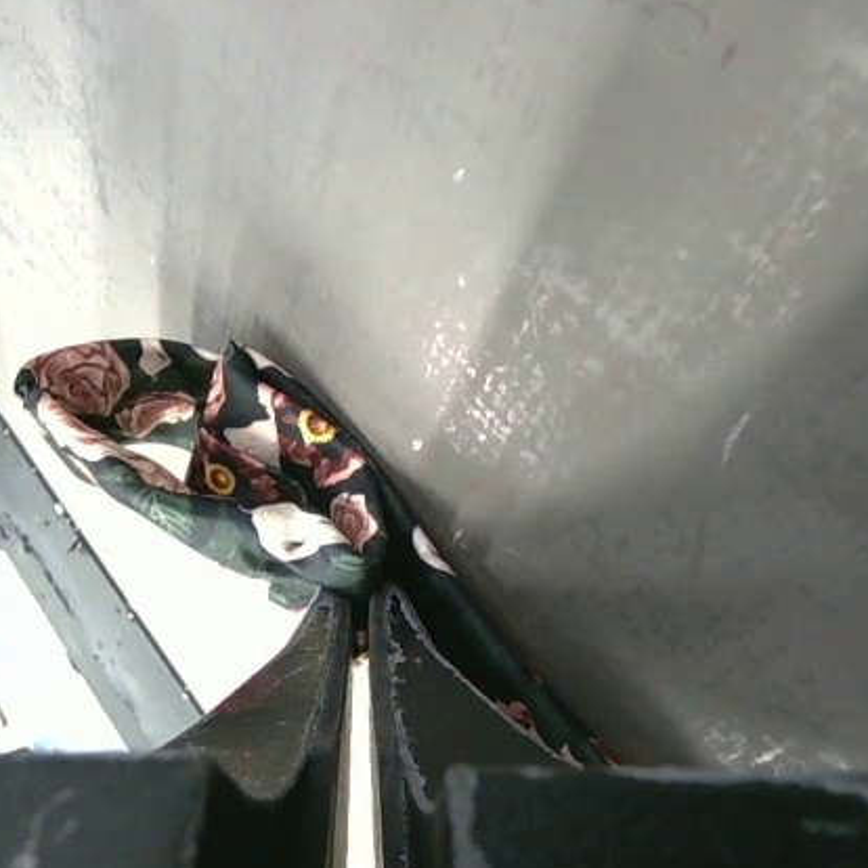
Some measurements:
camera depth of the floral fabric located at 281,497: 14 centimetres.
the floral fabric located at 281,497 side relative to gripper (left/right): Left.
